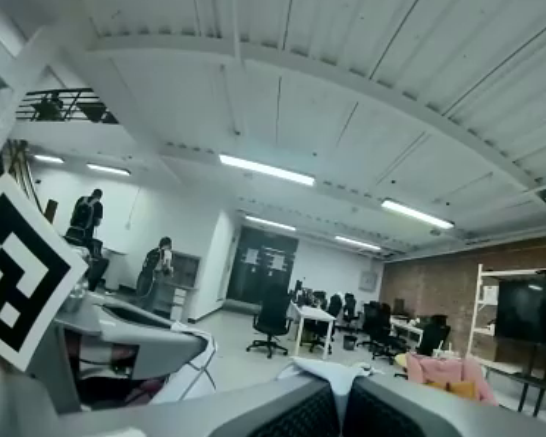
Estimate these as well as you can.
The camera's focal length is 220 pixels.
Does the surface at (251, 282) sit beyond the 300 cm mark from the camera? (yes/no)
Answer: yes
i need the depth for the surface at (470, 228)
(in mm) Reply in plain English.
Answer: Looking through the camera, the surface at (470, 228) is about 2874 mm away.
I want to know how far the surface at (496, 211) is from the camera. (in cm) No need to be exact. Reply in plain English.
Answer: The camera is separated from the surface at (496, 211) by 214 cm.
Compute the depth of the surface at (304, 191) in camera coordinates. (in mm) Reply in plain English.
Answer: The surface at (304, 191) lies at roughly 3867 mm from the camera.
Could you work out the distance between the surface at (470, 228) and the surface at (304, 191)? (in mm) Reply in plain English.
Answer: The estimated distance from the surface at (304, 191) to the surface at (470, 228) is 3050 mm.
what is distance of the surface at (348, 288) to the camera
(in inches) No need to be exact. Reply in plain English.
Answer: Along the camera's viewing axis, the surface at (348, 288) is 191 in out.
